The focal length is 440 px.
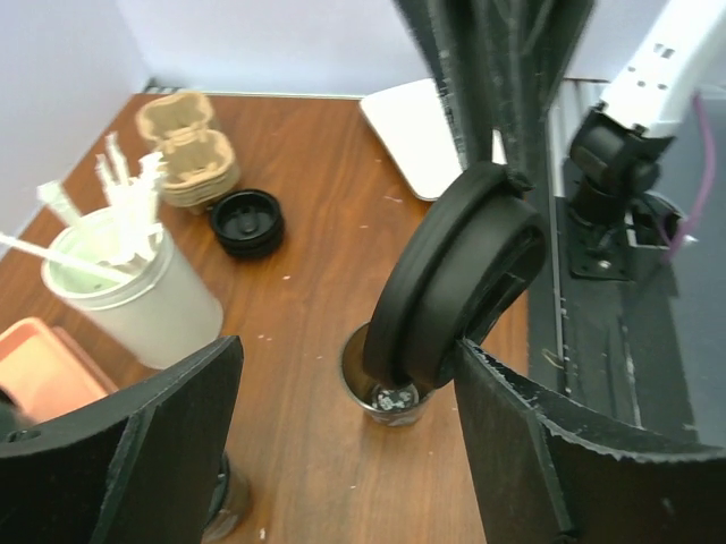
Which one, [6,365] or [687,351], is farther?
[6,365]

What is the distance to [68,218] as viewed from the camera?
347mm

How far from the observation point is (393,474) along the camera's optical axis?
409mm

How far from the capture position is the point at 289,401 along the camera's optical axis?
0.457m

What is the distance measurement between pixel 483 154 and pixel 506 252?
0.038 metres

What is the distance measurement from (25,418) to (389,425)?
0.322 m

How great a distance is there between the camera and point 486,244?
12.5cm

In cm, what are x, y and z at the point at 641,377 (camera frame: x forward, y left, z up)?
(43.5, -26.9, -10.2)

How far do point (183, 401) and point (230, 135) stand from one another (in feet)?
2.283

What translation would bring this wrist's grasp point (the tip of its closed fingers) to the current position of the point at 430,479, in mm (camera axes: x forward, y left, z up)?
(255, -63, -163)

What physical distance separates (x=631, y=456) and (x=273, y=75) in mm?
885

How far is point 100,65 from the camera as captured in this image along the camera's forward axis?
0.744 m

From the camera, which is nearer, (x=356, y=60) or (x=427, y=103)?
(x=427, y=103)

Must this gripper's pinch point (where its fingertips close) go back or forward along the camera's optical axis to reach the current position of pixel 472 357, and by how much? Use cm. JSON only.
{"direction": "back", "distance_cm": 2.2}

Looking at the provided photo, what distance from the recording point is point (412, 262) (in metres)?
0.124

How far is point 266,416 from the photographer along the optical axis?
0.450 m

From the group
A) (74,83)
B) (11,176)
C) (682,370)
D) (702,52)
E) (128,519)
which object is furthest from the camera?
(74,83)

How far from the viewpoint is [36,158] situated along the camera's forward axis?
651mm

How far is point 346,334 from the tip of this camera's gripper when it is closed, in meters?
0.350

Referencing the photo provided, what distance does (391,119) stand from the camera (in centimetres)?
65.9

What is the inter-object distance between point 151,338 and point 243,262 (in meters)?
0.162

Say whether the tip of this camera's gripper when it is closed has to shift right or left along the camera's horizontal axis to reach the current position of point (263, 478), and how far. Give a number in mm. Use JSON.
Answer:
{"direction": "left", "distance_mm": 93}

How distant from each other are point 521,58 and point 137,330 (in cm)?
41.1

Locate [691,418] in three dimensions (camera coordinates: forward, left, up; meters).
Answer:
(0.408, -0.300, -0.134)

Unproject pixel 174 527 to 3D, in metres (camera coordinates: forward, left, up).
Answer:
(0.097, 0.044, -0.056)

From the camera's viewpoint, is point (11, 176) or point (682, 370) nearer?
point (682, 370)

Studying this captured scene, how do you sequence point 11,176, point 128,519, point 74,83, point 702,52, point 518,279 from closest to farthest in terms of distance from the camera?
point 128,519 < point 518,279 < point 702,52 < point 11,176 < point 74,83
